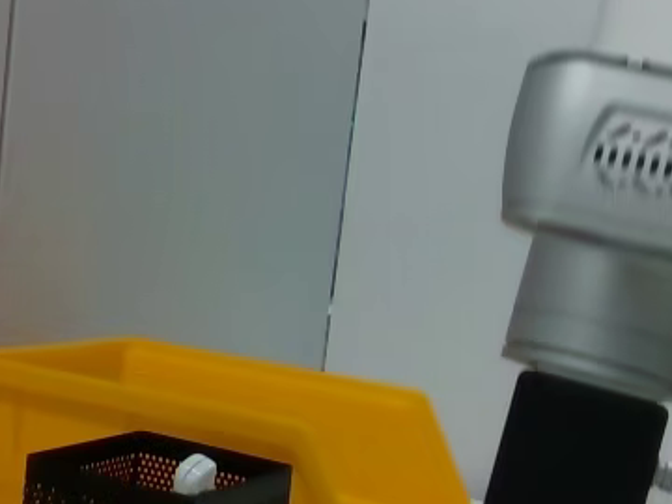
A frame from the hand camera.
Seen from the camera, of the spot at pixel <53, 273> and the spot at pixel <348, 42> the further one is the spot at pixel <348, 42>.
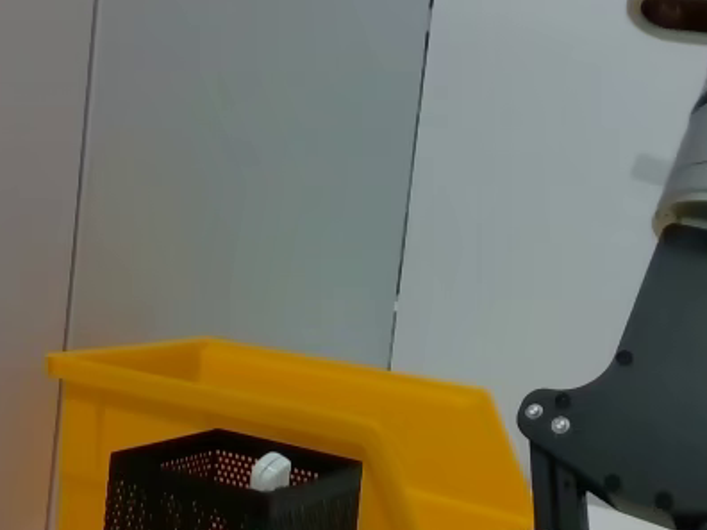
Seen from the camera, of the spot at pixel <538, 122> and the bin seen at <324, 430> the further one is the spot at pixel <538, 122>.
